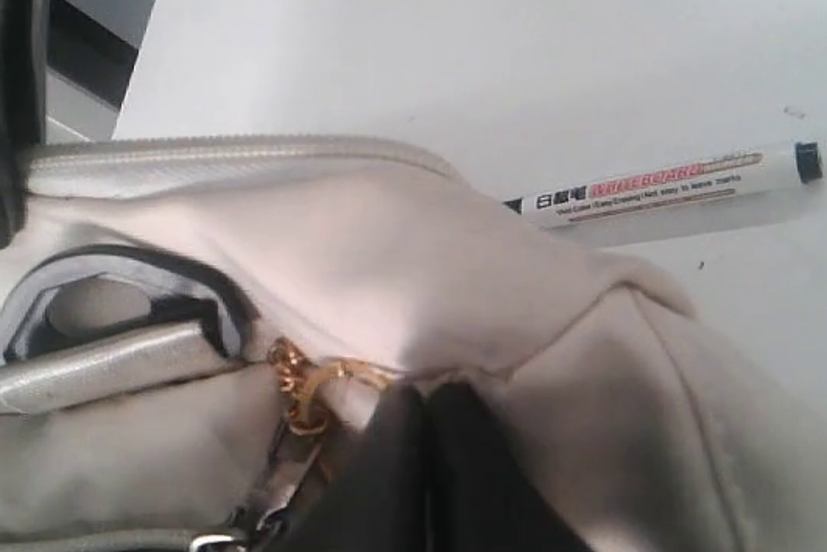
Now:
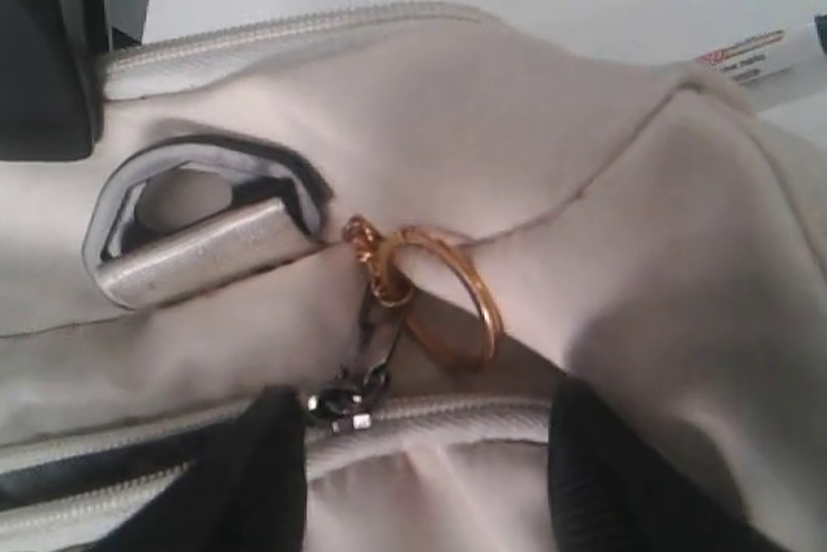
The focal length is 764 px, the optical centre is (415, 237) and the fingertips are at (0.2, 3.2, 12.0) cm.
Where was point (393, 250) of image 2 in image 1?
[321, 380]
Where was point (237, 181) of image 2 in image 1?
[157, 296]
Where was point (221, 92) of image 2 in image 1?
[149, 208]
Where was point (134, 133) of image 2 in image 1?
[56, 231]
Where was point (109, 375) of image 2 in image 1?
out of view
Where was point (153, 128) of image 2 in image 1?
[75, 230]
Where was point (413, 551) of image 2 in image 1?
out of view
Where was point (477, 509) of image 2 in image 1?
out of view
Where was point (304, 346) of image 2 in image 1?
[206, 470]
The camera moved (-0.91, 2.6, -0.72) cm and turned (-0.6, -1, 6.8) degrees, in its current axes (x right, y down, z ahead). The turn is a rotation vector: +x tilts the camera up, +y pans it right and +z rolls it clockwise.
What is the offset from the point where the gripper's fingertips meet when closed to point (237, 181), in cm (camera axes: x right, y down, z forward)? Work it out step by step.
Match in image 1: (157, 296)
Lens distortion: small
Without the rotation = (157, 296) rotated by (0.6, 1, -6.8) degrees = (180, 317)
Disparity in y = 317 - 181 = 136 px
Pixels from centre = 317 - 237 = 80 px
Depth = (focal length * move down - pixels from centre * move ahead) / disparity = (764 * 2.6 - 80 * (-0.72)) / 136 = (1986.4 - (-57.6)) / 136 = 2044 / 136 = 15.0 cm
Right of the camera = (x - centre x) * depth / focal length = (237 - 415) * 15.0 / 764 = -3.5 cm
Down from the camera = (y - centre y) * depth / focal length = (181 - 237) * 15.0 / 764 = -1.1 cm
From the fingertips = (right, down, depth) - fingertips = (-3.5, -1.1, 15.0) - (0.2, 3.2, 12.0) = (-3.7, -4.3, 3.0) cm
Is that point where the fingertips would close? no
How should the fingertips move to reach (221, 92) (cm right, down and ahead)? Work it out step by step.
Match in image 1: (149, 208)
Lens distortion: small
Without the rotation = (149, 208) rotated by (0.6, 1, -6.8) degrees = (162, 231)
Disparity in y = 231 - 92 = 139 px
Pixels from centre = 231 - 237 = -6 px
Depth = (focal length * move down - pixels from centre * move ahead) / disparity = (764 * 2.6 - (-6) * (-0.72)) / 139 = (1986.4 - 4.32) / 139 = 1982.08 / 139 = 14.3 cm
Right of the camera = (x - centre x) * depth / focal length = (221 - 415) * 14.3 / 764 = -3.6 cm
Down from the camera = (y - centre y) * depth / focal length = (92 - 237) * 14.3 / 764 = -2.7 cm
From the fingertips = (right, down, depth) - fingertips = (-3.6, -2.7, 14.3) - (0.2, 3.2, 12.0) = (-3.8, -5.9, 2.3) cm
Is that point where the fingertips would close? no
